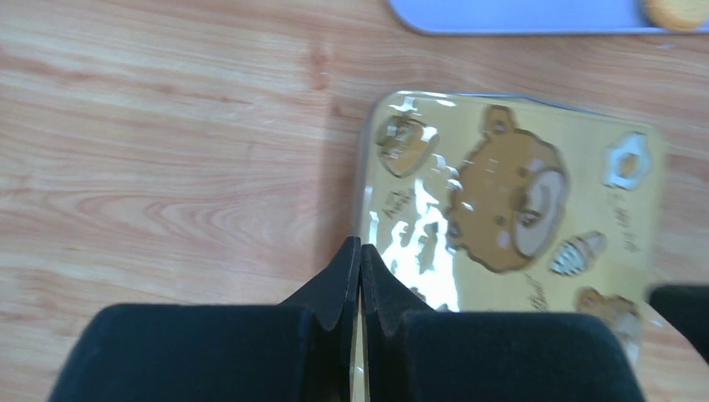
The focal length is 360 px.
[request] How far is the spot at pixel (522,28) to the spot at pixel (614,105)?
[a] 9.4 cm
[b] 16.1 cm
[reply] [a] 9.4 cm
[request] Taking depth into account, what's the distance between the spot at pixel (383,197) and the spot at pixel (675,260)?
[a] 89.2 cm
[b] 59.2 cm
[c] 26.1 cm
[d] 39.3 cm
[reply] [c] 26.1 cm
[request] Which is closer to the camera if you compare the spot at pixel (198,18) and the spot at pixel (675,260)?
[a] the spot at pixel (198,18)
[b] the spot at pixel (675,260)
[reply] [a] the spot at pixel (198,18)
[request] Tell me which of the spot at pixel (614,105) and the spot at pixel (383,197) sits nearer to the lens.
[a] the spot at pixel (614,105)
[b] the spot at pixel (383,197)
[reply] [b] the spot at pixel (383,197)
